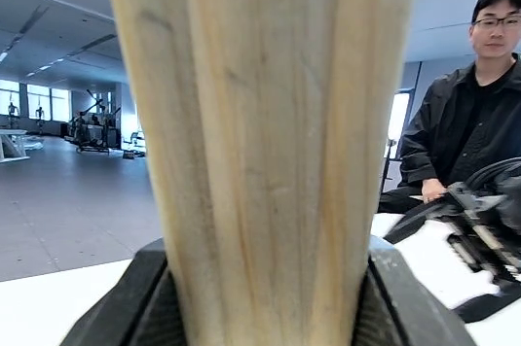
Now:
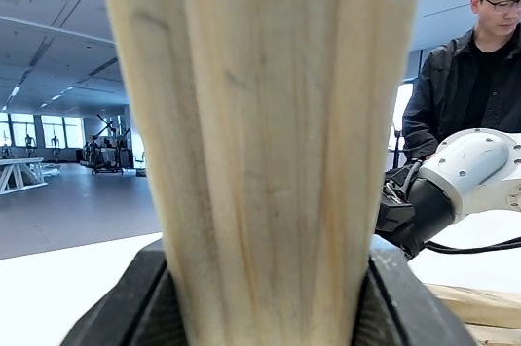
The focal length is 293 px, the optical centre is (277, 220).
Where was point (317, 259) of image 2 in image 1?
moved
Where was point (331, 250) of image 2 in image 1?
moved
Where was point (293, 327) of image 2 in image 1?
moved
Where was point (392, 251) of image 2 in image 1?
on the gripper
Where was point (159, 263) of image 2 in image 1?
on the gripper
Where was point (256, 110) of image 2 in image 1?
moved
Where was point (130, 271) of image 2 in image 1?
on the gripper
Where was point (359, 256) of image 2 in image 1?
on the gripper
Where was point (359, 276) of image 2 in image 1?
on the gripper
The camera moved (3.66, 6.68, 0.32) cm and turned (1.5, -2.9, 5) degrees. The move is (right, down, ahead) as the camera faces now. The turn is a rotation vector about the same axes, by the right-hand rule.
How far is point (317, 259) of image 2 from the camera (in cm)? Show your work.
In image 1: it moved, so can't triangulate
Depth ≈ 6.3 cm
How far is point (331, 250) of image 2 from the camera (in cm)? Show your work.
In image 1: it moved, so can't triangulate
Depth ≈ 6.2 cm
